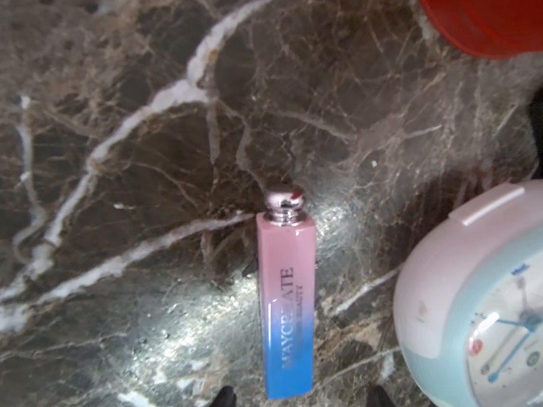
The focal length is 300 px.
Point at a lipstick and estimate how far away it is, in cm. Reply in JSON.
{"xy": [285, 305], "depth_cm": 11.1}
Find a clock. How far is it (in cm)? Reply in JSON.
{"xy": [514, 301], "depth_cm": 12.6}
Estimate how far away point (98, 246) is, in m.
0.11
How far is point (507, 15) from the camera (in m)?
0.09
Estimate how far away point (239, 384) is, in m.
0.14
